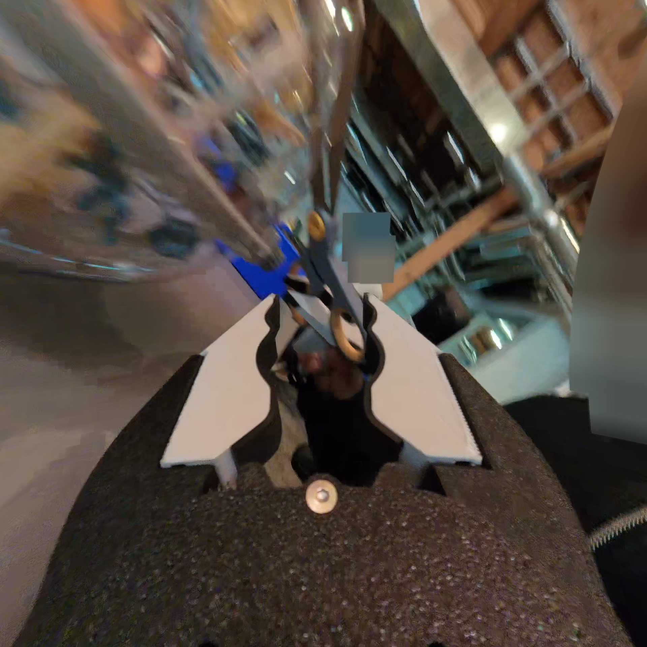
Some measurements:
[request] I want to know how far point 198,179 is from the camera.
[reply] 7.7 cm
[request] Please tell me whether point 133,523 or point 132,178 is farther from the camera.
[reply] point 132,178
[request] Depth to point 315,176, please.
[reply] 15.0 cm
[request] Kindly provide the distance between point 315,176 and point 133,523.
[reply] 15.8 cm
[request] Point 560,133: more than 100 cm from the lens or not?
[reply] yes
